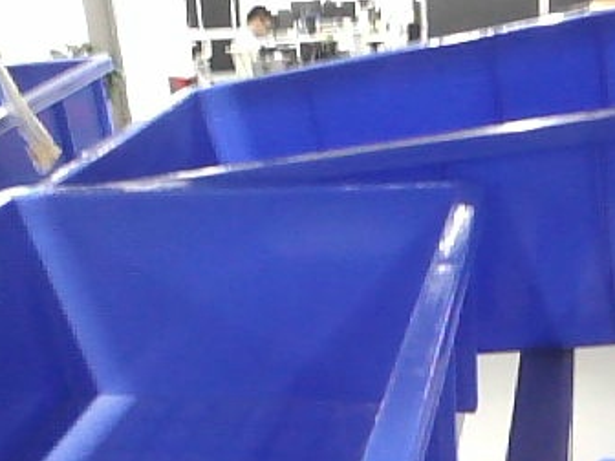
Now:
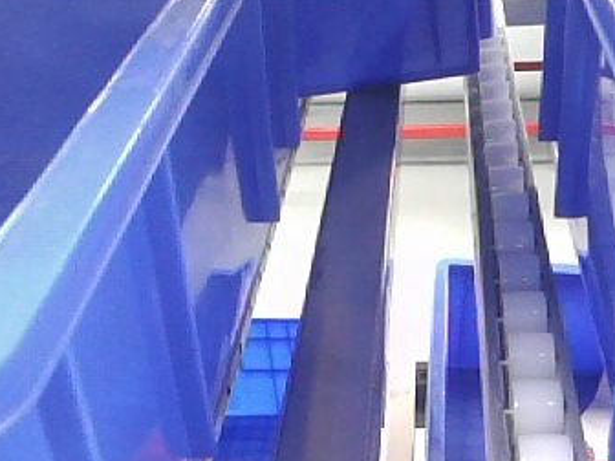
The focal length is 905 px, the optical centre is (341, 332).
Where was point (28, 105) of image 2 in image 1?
[229, 359]
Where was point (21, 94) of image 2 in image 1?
[224, 350]
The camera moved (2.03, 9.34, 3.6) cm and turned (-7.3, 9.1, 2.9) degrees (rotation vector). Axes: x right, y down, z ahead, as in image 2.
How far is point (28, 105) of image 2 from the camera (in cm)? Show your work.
In image 1: (229, 359)
Lens distortion: small
With the camera's turn undone = (229, 359) rotated by (7.3, -9.1, -2.9) degrees = (77, 252)
Disparity in y = 252 − 105 = 147 px
Pixels from centre = 252 − 332 = -80 px
Depth = (focal length × move down − pixels from centre × move ahead) / disparity = (905 × 9.34 − (-80) × 3.6) / 147 = (8452.7 − (-288)) / 147 = 8740.7 / 147 = 59.5 cm
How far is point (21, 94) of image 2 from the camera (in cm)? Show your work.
In image 1: (224, 350)
Lens distortion: small
With the camera's turn undone = (224, 350) rotated by (7.3, -9.1, -2.9) degrees = (70, 243)
Disparity in y = 243 − 94 = 149 px
Pixels from centre = 243 − 332 = -89 px
Depth = (focal length × move down − pixels from centre × move ahead) / disparity = (905 × 9.34 − (-89) × 3.6) / 149 = (8452.7 − (-320.4)) / 149 = 8773.1 / 149 = 58.9 cm
